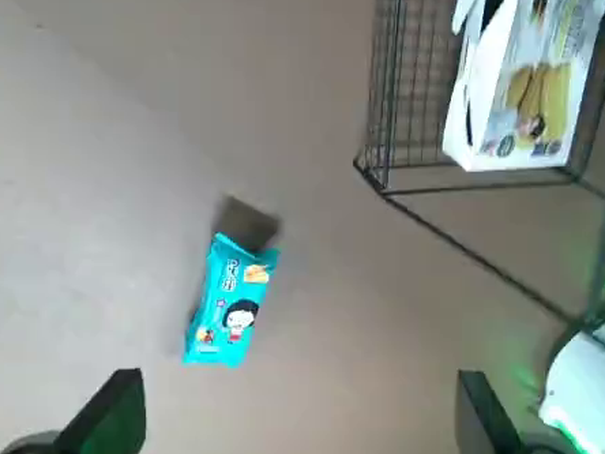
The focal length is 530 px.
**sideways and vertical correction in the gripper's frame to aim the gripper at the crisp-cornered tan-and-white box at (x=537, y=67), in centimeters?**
In the gripper's own frame, pointing the fingers straight at the crisp-cornered tan-and-white box at (x=537, y=67) calls for a shift of 15.3cm right and 11.6cm up.

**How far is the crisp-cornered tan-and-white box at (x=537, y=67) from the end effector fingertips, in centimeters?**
Around 30.3cm, I'd say.

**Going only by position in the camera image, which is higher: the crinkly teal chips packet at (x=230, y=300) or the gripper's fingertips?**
In the camera image, the crinkly teal chips packet at (x=230, y=300) appears higher than the gripper's fingertips.

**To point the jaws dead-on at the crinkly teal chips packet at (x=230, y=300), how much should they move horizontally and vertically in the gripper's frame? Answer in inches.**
To line the gripper up with the crinkly teal chips packet at (x=230, y=300) in its own frame, it should move 2.9in left and 2.5in down.

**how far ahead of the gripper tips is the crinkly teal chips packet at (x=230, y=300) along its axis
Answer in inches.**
10.1in or so.

